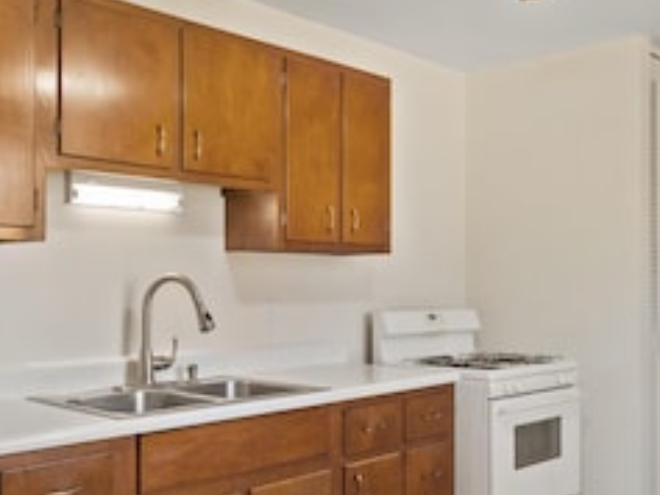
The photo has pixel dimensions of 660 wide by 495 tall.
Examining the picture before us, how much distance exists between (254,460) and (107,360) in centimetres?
70

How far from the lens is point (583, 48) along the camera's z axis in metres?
4.12

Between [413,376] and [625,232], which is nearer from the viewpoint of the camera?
[413,376]

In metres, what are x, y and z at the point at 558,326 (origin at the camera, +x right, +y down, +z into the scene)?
(1.18, 0.42, 4.17)

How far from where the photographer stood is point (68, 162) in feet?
8.18

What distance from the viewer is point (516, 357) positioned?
410 cm

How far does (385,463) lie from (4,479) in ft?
5.01

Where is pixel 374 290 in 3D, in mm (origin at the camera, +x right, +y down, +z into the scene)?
(220, 224, 4036)

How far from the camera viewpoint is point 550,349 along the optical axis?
4.20 meters

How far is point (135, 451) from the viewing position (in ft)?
7.30

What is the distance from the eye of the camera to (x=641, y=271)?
3.88 metres

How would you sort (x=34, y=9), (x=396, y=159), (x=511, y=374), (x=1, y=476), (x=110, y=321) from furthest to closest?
(x=396, y=159), (x=511, y=374), (x=110, y=321), (x=34, y=9), (x=1, y=476)

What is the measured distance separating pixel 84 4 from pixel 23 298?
0.98 m

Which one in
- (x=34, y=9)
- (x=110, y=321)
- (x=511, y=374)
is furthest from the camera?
(x=511, y=374)

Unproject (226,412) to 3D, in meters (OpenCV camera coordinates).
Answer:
(-0.32, 0.52, 2.46)

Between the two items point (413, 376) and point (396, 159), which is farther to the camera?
point (396, 159)

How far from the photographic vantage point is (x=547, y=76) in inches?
168

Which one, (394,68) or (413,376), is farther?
(394,68)

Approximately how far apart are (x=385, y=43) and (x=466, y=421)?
1.92m

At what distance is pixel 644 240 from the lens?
391 cm

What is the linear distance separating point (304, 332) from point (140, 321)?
92 centimetres

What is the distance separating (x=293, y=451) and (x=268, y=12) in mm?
1949

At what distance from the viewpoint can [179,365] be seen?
3.05 meters
